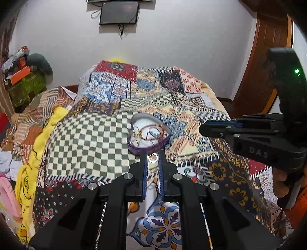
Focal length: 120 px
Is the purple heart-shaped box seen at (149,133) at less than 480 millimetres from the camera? Yes.
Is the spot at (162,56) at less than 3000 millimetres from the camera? Yes.
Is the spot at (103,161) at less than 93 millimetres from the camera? No.
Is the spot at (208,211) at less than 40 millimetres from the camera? No.
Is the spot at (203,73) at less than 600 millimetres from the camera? No.
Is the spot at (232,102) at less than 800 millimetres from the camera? No.
